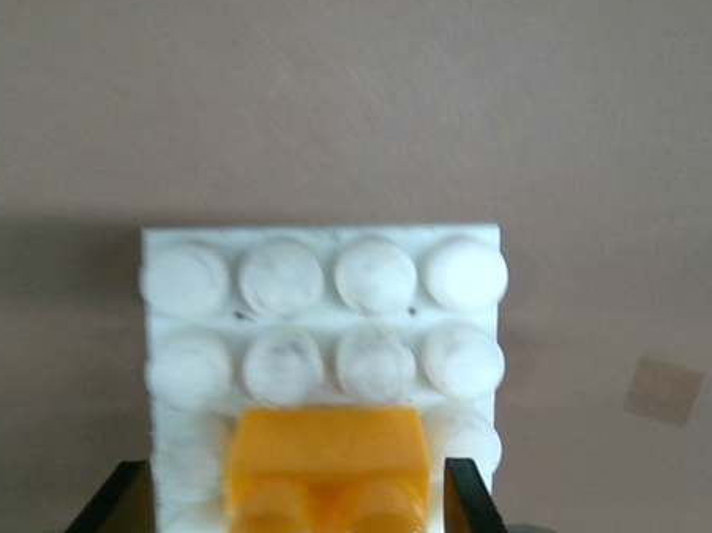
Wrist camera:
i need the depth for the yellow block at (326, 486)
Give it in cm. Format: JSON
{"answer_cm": 18.0}
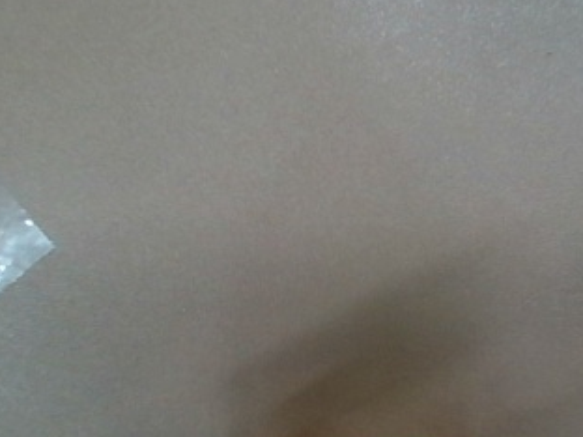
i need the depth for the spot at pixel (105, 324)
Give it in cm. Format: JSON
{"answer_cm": 18.6}
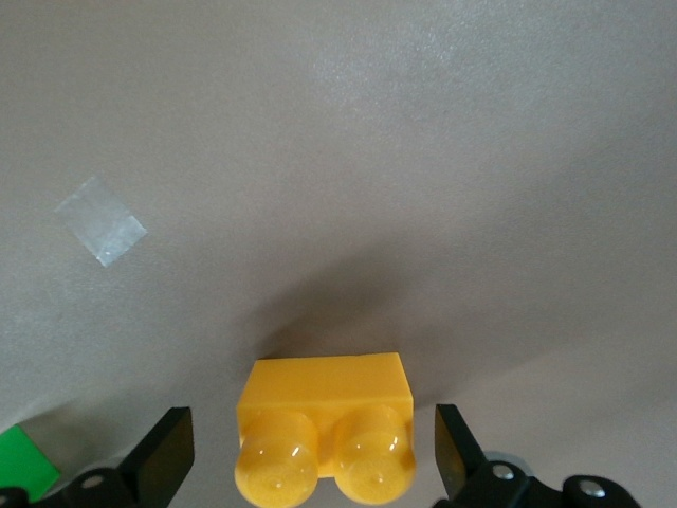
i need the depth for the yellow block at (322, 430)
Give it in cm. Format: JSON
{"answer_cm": 14.4}
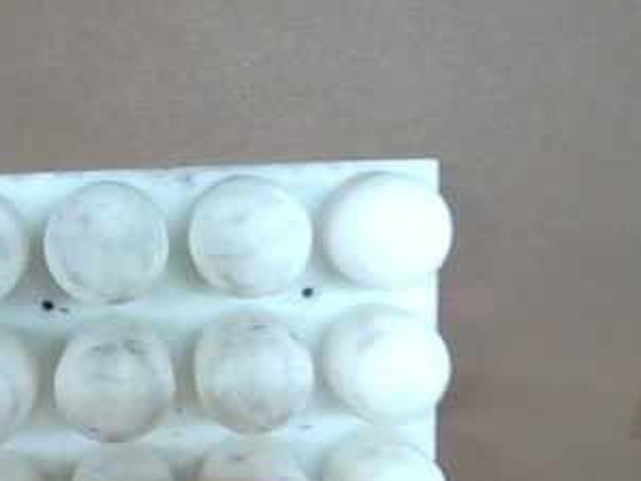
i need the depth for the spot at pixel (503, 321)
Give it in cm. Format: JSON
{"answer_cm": 22.2}
